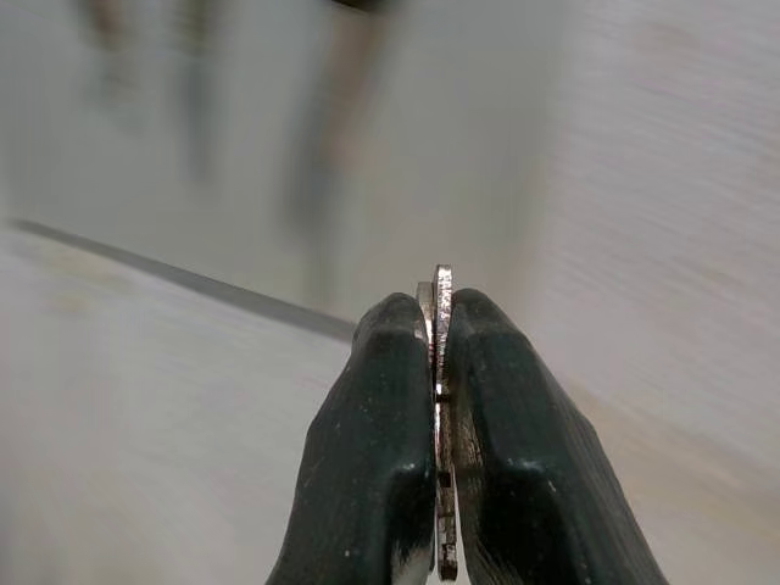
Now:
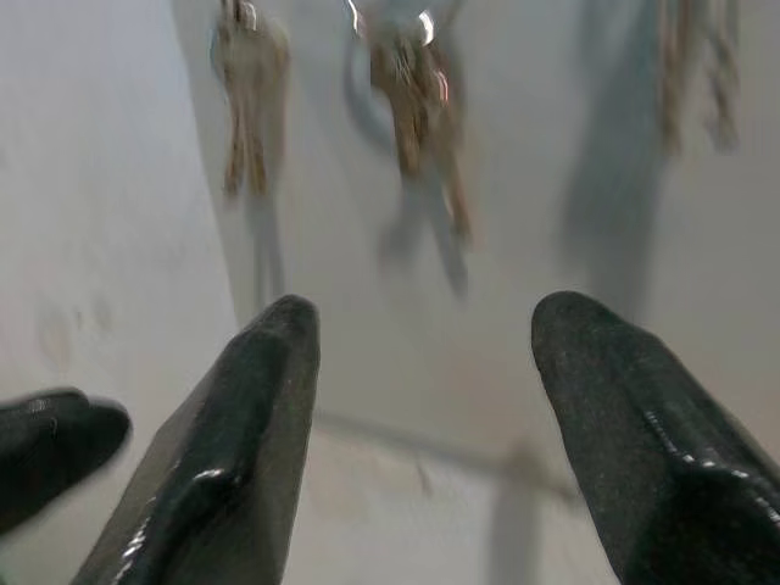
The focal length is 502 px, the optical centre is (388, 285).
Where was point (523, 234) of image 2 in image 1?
[175, 107]
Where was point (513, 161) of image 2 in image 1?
[170, 58]
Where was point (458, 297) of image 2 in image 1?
[143, 145]
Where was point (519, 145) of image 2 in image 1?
[173, 49]
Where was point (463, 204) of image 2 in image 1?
[145, 81]
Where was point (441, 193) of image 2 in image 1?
[133, 71]
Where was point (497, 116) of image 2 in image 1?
[162, 27]
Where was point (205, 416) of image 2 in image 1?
on the gripper
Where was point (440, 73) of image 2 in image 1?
out of view
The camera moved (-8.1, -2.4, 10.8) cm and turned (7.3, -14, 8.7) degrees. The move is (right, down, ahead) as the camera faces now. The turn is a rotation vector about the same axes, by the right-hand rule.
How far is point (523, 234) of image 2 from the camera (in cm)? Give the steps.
Match in image 1: (175, 107)
Lens distortion: small
With the camera's turn undone = (175, 107) rotated by (-7.3, 14, -8.7) degrees = (296, 208)
Disparity in x = 296 - 523 = -227 px
Pixels from centre = 296 - 388 = -92 px
Depth = (focal length * move right - pixels from centre * move ahead) / disparity = (502 * (-8.1) - (-92) * 10.8) / (-227) = (-4066.2 - (-993.6)) / (-227) = -3072.6 / (-227) = 13.5 cm
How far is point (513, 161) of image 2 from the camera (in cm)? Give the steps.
Match in image 1: (170, 58)
Lens distortion: small
With the camera's turn undone = (170, 58) rotated by (-7.3, 14, -8.7) degrees = (287, 167)
Disparity in x = 287 - 513 = -226 px
Pixels from centre = 287 - 388 = -101 px
Depth = (focal length * move right - pixels from centre * move ahead) / disparity = (502 * (-8.1) - (-101) * 10.8) / (-226) = (-4066.2 - (-1090.8)) / (-226) = -2975.4 / (-226) = 13.2 cm
